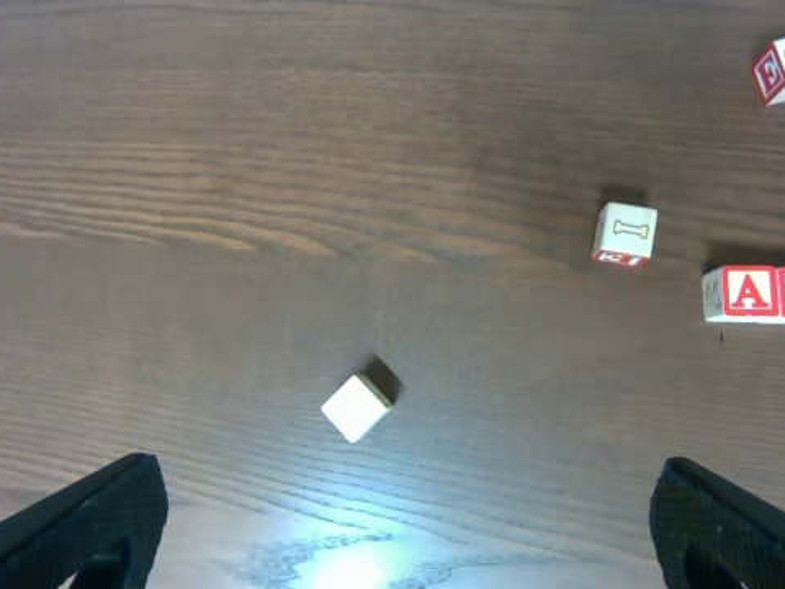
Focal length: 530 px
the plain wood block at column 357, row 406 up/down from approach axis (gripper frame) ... down 13 cm
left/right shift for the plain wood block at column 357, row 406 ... left 3 cm
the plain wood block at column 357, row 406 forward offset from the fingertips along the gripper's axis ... 19 cm
